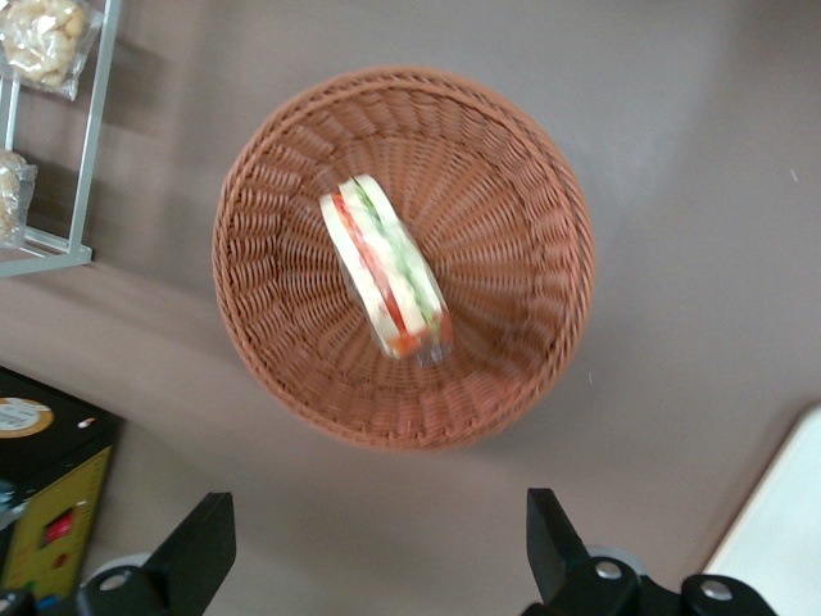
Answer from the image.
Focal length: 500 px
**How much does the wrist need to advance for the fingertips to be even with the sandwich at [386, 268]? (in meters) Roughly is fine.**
Around 0.18 meters

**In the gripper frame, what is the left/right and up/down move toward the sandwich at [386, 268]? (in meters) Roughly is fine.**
Left: 0.01 meters and up: 0.05 meters

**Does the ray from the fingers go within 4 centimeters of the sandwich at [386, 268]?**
No

